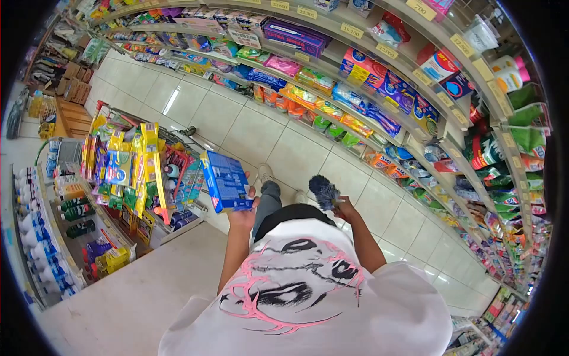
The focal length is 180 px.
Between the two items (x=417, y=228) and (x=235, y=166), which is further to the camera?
(x=417, y=228)

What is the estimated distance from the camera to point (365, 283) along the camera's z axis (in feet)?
0.794

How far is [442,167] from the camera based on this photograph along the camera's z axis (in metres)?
0.596

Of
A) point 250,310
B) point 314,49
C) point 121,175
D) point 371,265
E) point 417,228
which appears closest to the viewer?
point 250,310

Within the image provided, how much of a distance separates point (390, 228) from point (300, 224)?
51.56 inches

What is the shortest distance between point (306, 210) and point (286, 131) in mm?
991

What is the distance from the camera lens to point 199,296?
0.308 metres

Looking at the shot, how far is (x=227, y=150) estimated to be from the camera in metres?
1.420

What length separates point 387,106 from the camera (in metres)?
0.502

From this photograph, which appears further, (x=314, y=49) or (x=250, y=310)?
(x=314, y=49)

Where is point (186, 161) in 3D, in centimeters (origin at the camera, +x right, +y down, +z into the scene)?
(-39.3, -7.0, 71.0)

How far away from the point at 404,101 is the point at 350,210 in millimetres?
427

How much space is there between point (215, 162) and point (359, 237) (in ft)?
1.500

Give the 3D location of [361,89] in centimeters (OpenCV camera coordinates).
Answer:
(27.8, -29.4, 51.4)

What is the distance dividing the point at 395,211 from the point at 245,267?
1.493 m

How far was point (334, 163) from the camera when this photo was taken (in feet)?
4.407

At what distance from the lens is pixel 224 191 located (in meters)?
0.368

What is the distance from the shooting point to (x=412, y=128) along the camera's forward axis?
516 millimetres

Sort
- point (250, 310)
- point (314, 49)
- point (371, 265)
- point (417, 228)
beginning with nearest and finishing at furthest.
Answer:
point (250, 310)
point (371, 265)
point (314, 49)
point (417, 228)

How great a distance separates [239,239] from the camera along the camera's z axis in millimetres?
431

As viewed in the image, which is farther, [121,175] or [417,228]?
[417,228]

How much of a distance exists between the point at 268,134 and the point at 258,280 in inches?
47.90

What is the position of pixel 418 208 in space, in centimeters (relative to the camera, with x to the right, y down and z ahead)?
(124.9, 27.2, 126.7)
